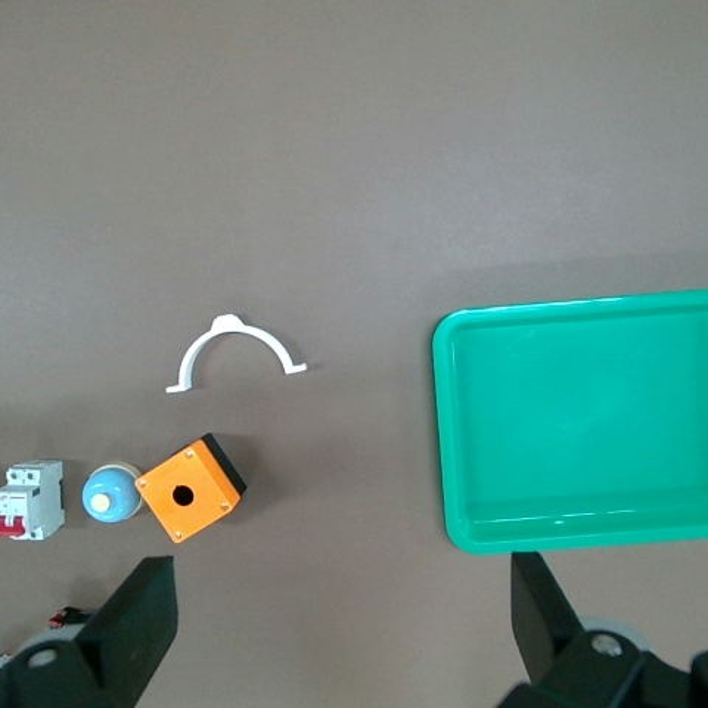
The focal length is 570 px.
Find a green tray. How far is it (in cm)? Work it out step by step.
Location: (599, 419)
Endpoints: (591, 300), (609, 544)
Apparent size = √((609 - 591)² + (544 - 300)²) = 245 px
Actual size ≈ 26.2 cm
Distance = focal length · actual size / apparent size = 570 · 26.2 / 245 = 61.0 cm
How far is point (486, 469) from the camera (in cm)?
62.7
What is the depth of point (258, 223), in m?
0.60
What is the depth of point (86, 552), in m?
0.65
